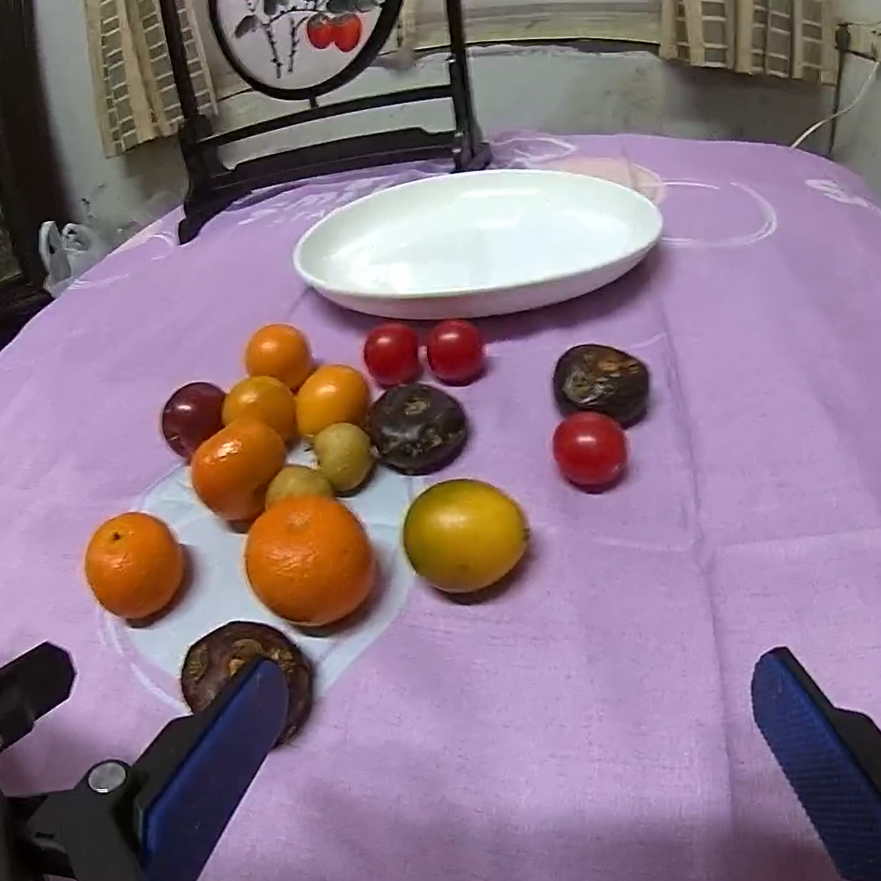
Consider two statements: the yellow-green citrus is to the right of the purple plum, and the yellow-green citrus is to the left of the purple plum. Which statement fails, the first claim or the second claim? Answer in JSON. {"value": "the second claim"}
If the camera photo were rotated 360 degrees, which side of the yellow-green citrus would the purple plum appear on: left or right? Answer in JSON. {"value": "left"}
